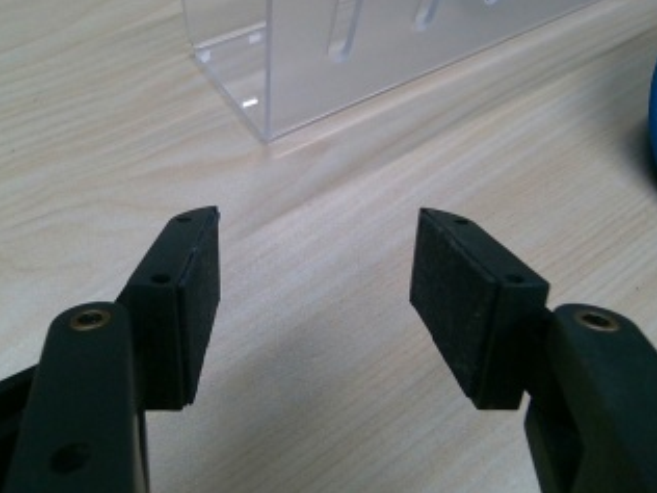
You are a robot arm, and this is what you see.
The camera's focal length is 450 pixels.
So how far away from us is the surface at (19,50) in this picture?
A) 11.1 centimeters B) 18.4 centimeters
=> B) 18.4 centimeters
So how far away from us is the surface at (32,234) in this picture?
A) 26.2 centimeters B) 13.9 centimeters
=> B) 13.9 centimeters
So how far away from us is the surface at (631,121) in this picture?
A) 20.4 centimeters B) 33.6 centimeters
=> A) 20.4 centimeters
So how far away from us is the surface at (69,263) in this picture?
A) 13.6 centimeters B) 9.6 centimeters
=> A) 13.6 centimeters
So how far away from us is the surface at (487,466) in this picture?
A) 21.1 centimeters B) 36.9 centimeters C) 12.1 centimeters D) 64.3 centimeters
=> C) 12.1 centimeters
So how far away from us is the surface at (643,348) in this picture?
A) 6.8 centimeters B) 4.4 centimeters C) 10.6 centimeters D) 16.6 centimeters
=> A) 6.8 centimeters
